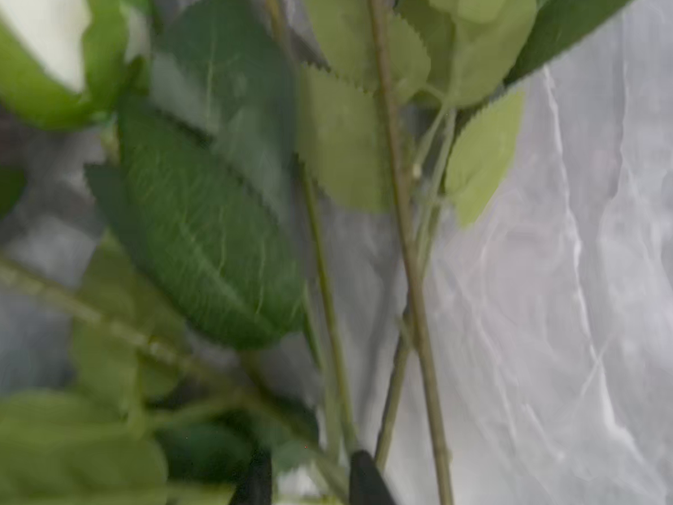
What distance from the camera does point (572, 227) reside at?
155 millimetres

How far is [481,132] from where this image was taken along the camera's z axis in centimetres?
11.8

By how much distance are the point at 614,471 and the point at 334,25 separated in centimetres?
18.5

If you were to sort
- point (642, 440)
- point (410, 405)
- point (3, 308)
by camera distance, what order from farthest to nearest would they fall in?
point (642, 440) → point (410, 405) → point (3, 308)

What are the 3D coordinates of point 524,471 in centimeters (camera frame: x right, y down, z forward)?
(6.9, 7.6, 14.2)

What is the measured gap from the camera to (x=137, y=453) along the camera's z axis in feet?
0.288

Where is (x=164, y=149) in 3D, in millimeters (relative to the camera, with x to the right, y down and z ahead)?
(-38, -21, 82)

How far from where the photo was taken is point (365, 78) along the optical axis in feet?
0.377

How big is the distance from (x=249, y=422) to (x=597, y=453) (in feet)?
0.453

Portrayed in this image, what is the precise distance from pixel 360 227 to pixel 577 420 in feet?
0.362

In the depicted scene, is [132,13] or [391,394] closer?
[132,13]

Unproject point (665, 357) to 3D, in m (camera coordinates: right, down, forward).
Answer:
(0.135, 0.041, 0.162)

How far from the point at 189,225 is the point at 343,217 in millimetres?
58

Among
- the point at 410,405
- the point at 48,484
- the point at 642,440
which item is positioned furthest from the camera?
the point at 642,440

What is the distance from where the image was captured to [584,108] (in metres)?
0.160

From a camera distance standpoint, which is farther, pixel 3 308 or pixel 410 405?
pixel 410 405

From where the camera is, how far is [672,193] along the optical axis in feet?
0.557

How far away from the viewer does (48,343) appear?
10.3 centimetres

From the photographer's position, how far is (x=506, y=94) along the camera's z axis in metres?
0.124

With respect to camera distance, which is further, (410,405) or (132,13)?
(410,405)

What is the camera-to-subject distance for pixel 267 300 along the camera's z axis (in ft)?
0.288

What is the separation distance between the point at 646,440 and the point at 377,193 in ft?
0.483

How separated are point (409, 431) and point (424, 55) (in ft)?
0.372
